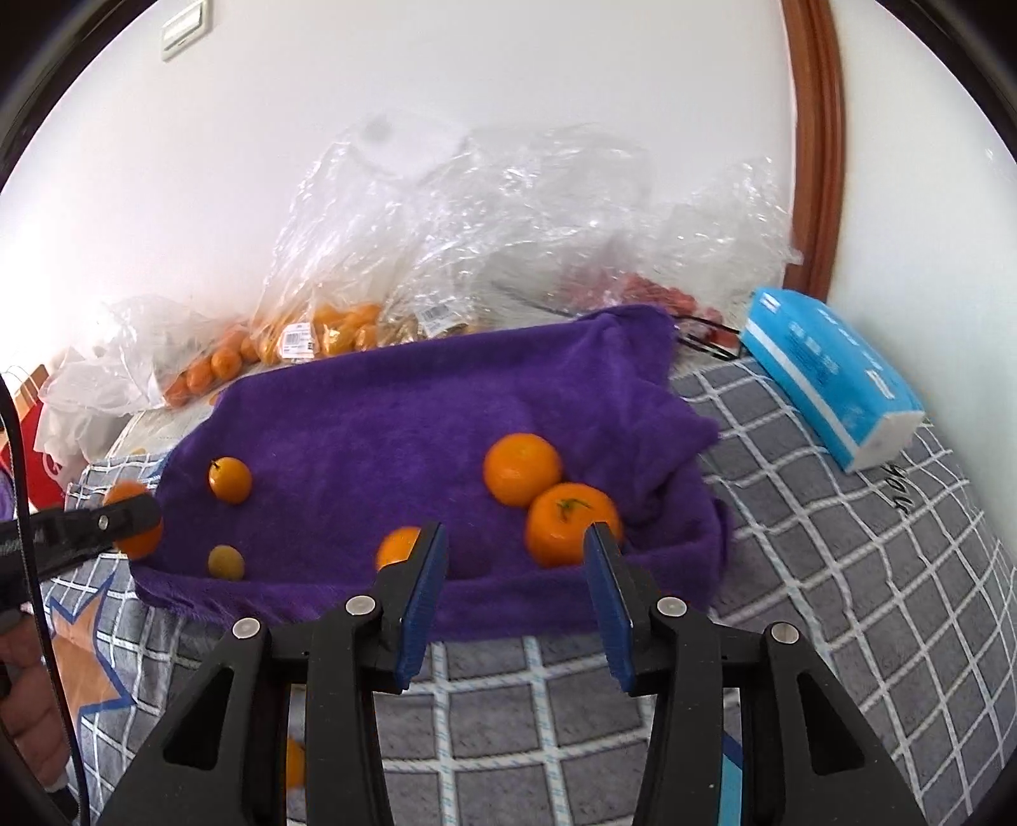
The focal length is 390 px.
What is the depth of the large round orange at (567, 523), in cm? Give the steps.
True size ≈ 4.1 cm
Edges: (527, 547), (610, 500)
Apparent size = sqrt((610 - 527)^2 + (547 - 500)^2) = 95 px
Depth = focal length * true size / apparent size = 390 * 4.1 / 95 = 16.8 cm
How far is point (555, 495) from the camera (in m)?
0.169
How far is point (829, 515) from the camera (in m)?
0.166
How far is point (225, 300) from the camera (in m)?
0.398
